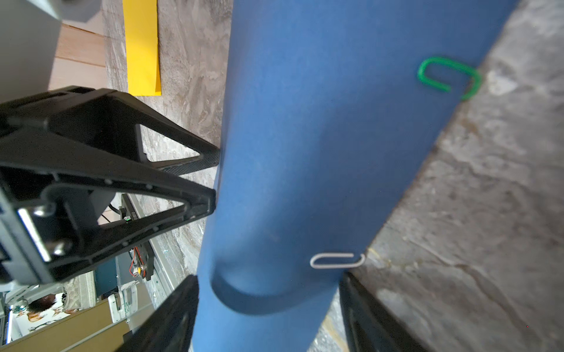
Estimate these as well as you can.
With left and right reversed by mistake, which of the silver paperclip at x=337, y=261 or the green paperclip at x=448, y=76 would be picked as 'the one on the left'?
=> the green paperclip
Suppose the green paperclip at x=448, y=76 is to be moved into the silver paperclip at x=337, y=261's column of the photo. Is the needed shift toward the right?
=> no
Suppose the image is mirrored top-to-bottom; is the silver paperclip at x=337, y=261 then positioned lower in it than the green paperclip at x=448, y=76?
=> no
